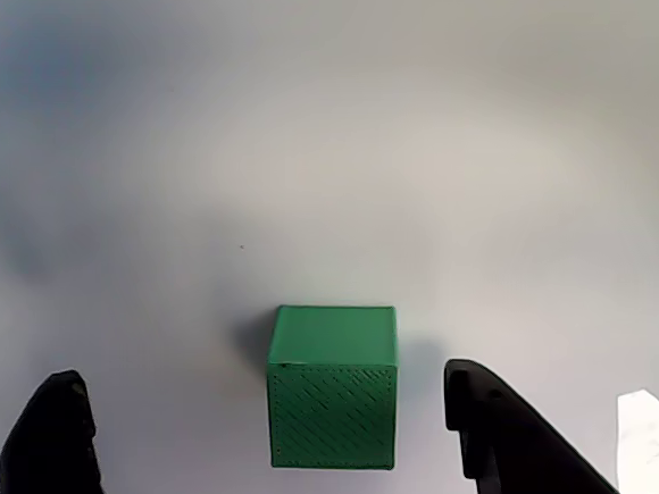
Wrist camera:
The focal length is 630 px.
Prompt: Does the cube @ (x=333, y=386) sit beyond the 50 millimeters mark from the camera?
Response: yes

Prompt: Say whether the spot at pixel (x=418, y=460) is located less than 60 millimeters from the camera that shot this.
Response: no

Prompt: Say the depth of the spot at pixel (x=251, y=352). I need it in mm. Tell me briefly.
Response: Roughly 126 millimeters from the viewpoint.

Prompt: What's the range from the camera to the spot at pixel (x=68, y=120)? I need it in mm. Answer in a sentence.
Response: The depth is 114 millimeters.

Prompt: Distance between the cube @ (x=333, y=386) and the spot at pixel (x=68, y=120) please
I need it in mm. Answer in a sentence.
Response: That's roughly 74 millimeters.

